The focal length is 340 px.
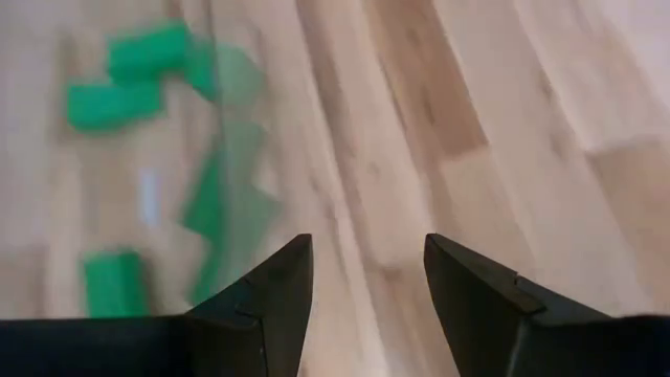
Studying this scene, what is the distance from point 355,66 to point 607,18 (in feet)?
0.486

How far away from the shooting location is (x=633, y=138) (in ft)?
0.581

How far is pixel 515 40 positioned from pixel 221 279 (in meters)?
0.231

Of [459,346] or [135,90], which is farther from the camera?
[135,90]

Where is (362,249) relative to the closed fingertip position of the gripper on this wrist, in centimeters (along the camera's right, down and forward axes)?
(0.1, 1.6, 8.8)

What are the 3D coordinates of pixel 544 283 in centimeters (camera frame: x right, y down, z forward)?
(10.3, 4.8, 17.2)

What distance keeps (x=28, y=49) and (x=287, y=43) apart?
255 millimetres

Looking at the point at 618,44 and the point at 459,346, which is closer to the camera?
the point at 459,346

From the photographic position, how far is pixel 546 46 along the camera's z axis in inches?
7.82

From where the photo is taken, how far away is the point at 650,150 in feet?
0.571

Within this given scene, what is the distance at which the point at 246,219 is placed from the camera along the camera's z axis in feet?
0.713

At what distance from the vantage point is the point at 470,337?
0.077 metres

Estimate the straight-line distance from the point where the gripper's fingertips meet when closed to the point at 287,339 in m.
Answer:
0.044

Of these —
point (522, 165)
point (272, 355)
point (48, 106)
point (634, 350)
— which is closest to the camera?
point (634, 350)

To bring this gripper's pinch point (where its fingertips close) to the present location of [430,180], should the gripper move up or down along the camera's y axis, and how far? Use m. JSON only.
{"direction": "up", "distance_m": 0.023}

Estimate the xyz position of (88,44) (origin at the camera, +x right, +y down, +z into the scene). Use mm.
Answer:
(-219, -124, 290)

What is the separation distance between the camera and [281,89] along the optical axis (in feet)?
0.769

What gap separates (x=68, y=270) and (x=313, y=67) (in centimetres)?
22.5

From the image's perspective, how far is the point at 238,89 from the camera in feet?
0.796

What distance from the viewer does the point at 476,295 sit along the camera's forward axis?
0.074m

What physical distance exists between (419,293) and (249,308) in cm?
14.0

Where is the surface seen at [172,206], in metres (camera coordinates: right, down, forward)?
(-0.116, 0.012, 0.231)

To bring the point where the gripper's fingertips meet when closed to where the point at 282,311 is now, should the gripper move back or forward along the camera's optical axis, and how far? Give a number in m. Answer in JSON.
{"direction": "back", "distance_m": 0.040}

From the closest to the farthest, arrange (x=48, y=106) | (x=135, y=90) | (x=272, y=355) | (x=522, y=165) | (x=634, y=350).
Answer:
1. (x=634, y=350)
2. (x=272, y=355)
3. (x=522, y=165)
4. (x=135, y=90)
5. (x=48, y=106)

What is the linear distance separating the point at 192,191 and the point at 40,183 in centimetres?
14.0

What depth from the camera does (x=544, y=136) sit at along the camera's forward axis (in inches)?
7.39

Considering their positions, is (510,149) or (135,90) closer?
(510,149)
